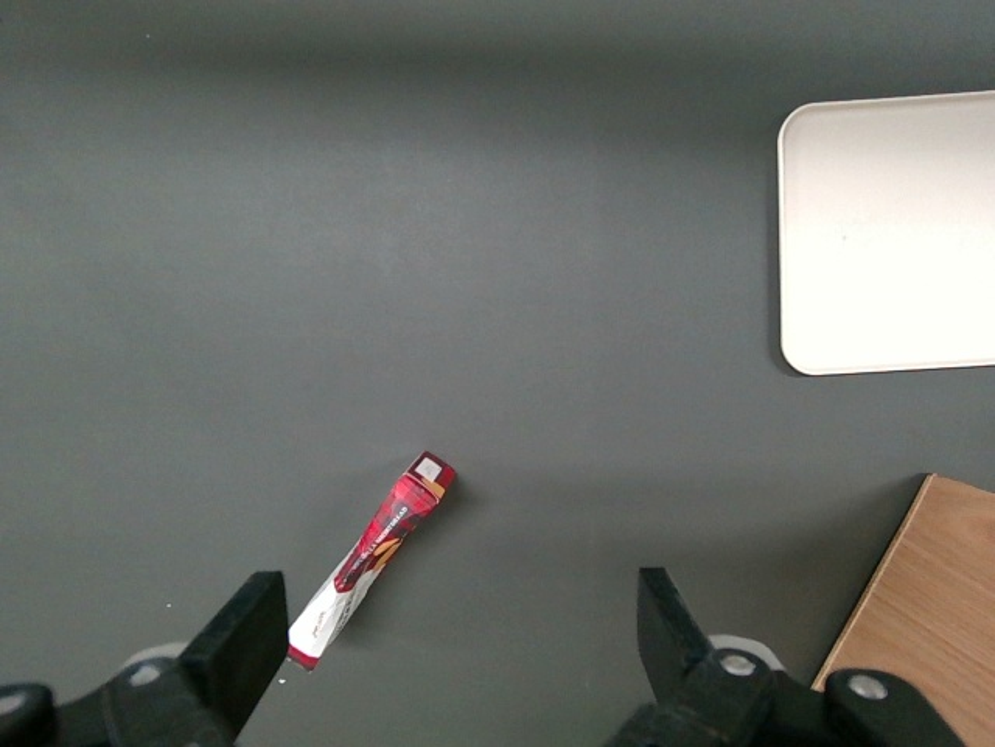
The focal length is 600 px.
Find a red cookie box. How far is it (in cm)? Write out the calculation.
Location: (370, 557)
Opposite edges: (291, 659), (441, 461)
Span in pixels = √((441 − 291)² + (659 − 461)²) = 248 px
True span ≈ 23.2 cm
Depth = focal length × true span ÷ span in pixels = 600 × 23.2 ÷ 248 = 56.1 cm
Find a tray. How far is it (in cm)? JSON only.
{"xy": [886, 234], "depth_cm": 59.9}
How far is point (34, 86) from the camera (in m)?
0.61
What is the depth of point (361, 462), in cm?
64.2
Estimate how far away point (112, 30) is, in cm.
60.4
